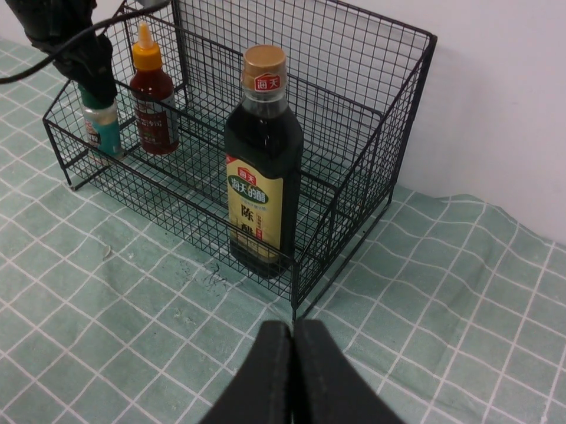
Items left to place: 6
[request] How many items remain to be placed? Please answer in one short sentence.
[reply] There are 6 items left to place.
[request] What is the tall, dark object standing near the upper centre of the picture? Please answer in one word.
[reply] Bottle
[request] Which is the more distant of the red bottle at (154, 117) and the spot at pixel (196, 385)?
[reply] The red bottle at (154, 117).
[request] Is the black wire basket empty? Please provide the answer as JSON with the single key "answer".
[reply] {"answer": "no"}
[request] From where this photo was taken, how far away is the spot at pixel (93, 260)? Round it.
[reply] Approximately 64 cm.
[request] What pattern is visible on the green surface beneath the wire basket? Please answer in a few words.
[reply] A grid of pale lines
